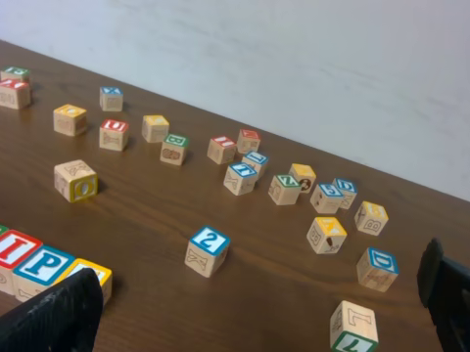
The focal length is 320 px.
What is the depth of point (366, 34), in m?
0.507
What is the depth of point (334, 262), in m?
0.363
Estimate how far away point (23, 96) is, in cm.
45.4
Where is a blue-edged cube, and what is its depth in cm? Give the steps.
Location: (240, 179)
Endpoints: (234, 194), (246, 164)
Span in the image = √((246 - 234)² + (194 - 164)²) = 32 px
Real span ≈ 4.3 cm
Distance from the camera = focal length × real span / span in the image = 320 × 4.3 / 32 = 43.0 cm
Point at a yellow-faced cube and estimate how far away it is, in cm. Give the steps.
Location: (74, 175)
Endpoints: (55, 186), (96, 175)
Span in the image = √((96 - 55)² + (186 - 175)²) = 42 px
Real span ≈ 4.4 cm
Distance from the camera = focal length × real span / span in the image = 320 × 4.4 / 42 = 33.5 cm
